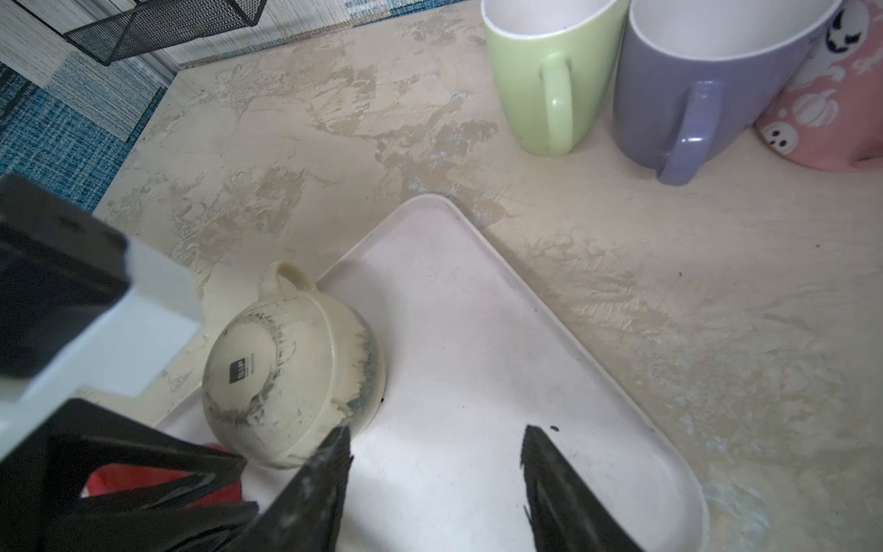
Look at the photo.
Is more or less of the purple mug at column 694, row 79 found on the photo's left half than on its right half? less
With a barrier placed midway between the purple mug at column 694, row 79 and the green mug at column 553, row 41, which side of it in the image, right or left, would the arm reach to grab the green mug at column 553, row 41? left
